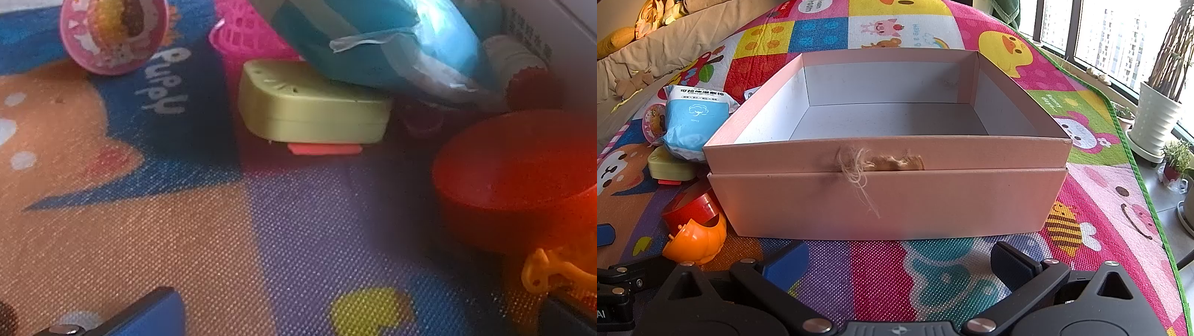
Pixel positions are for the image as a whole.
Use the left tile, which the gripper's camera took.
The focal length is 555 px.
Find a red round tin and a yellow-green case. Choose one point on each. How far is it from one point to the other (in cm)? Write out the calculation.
Red round tin: pixel (529, 179), depth ≈ 15.7 cm
Yellow-green case: pixel (311, 113), depth ≈ 18.8 cm
Offset across the image ≈ 7.0 cm
Depth offset = 18.8 - 15.7 = 3.1 cm
Total distance = √(offset across the image² + depth offset²) = √(7.0² + 3.1²) = 7.7 cm
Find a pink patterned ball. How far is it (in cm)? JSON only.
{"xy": [115, 20], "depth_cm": 24.5}
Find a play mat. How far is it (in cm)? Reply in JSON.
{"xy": [63, 238], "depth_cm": 16.9}
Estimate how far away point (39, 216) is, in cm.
17.6
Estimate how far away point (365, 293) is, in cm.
16.1
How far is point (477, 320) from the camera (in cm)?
15.3
